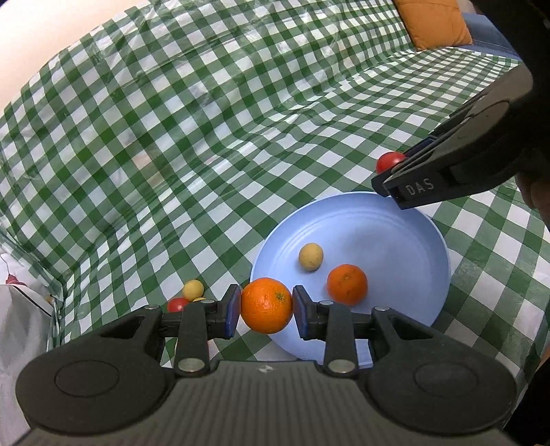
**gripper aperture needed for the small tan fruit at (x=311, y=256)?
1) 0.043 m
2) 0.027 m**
2

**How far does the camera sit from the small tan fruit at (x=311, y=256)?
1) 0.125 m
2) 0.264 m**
2

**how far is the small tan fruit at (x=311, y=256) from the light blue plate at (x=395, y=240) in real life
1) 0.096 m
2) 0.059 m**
1

